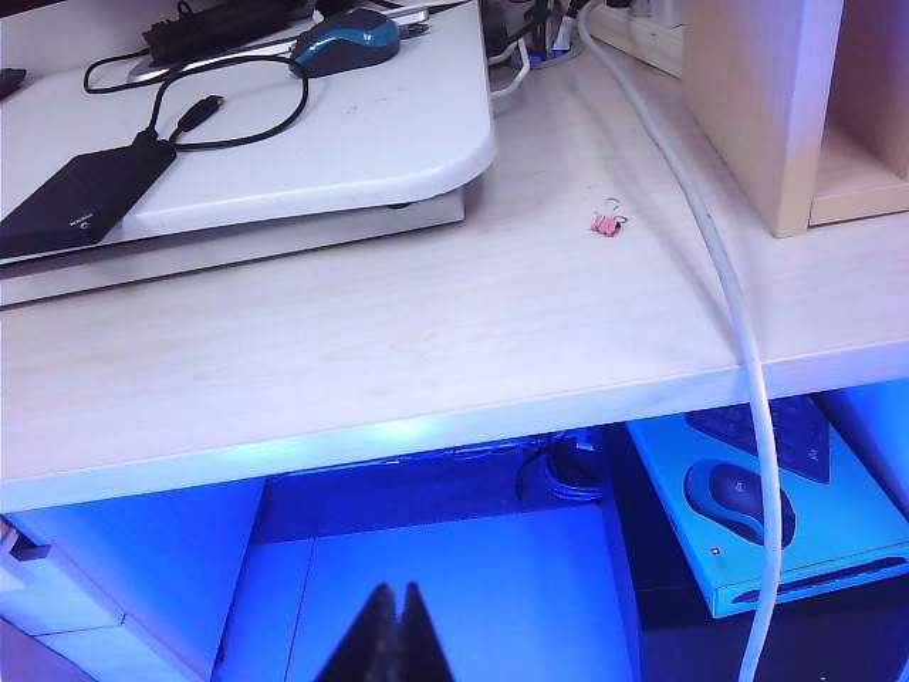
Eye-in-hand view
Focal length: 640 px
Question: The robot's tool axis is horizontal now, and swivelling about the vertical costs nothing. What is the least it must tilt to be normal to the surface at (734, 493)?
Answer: About 81 degrees.

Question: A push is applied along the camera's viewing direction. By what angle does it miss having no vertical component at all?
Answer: About 40 degrees.

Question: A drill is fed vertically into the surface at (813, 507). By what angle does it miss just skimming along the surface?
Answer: About 89 degrees.

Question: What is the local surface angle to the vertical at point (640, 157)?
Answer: About 90 degrees.

